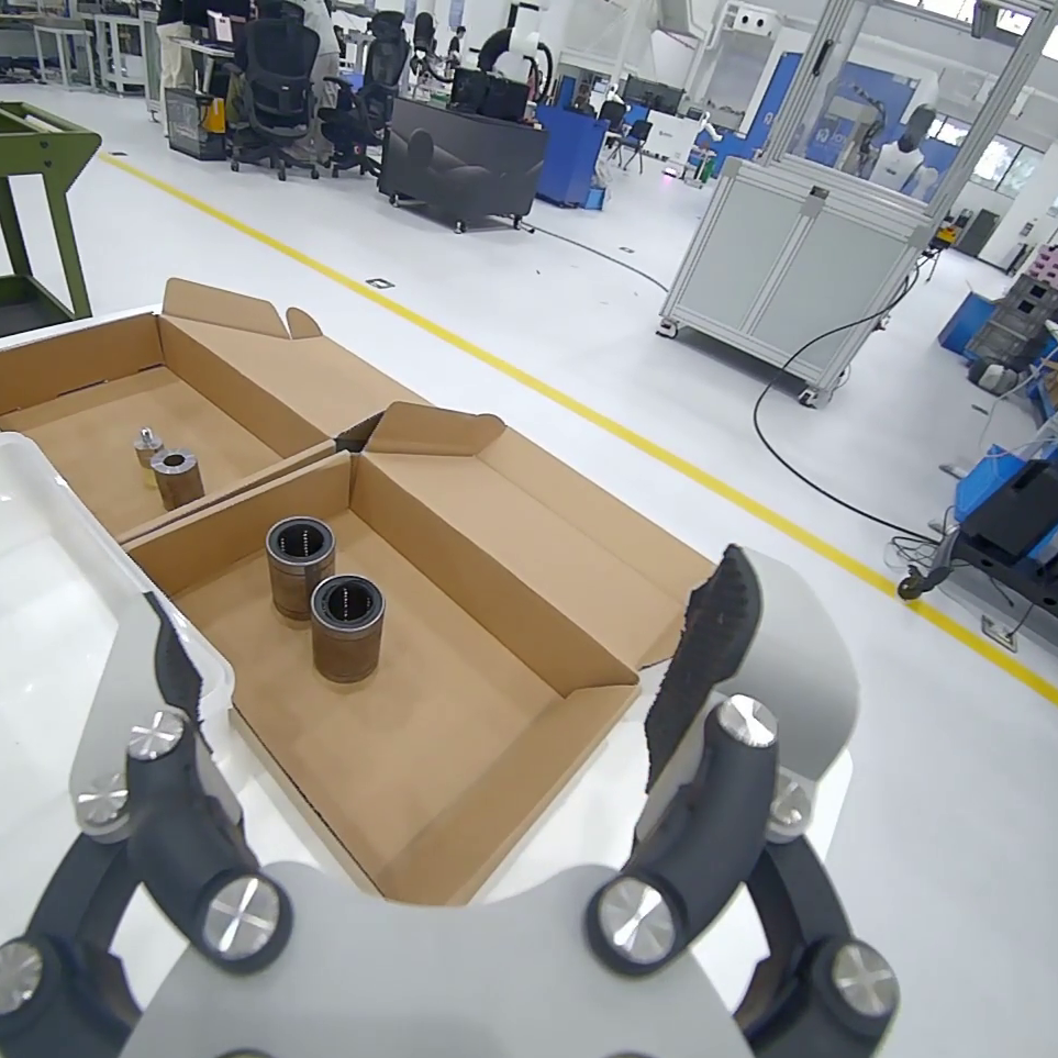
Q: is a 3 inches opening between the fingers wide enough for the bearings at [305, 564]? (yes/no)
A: yes
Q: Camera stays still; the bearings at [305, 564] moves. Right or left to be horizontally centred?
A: right
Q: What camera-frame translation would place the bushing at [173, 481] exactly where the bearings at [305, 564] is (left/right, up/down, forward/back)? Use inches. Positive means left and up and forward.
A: (-5.5, -2.8, -2.8)
